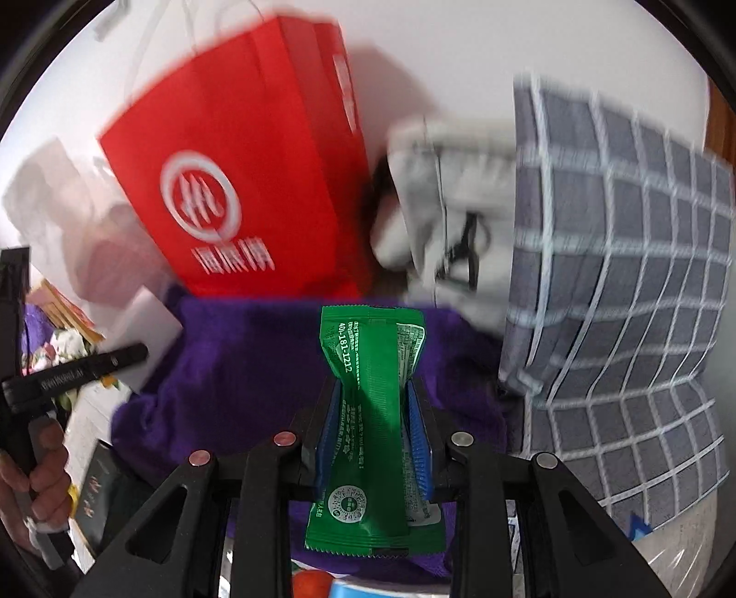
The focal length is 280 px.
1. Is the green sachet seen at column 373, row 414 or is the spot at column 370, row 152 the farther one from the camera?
The spot at column 370, row 152 is farther.
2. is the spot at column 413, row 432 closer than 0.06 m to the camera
no
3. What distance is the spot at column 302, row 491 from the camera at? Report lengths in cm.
The spot at column 302, row 491 sits about 6.4 cm away.
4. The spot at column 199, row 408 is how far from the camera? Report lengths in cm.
I'd say 23.4 cm.
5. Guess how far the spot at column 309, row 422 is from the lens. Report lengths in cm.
About 8.6 cm from the camera.
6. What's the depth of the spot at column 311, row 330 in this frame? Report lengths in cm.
Roughly 26.5 cm.
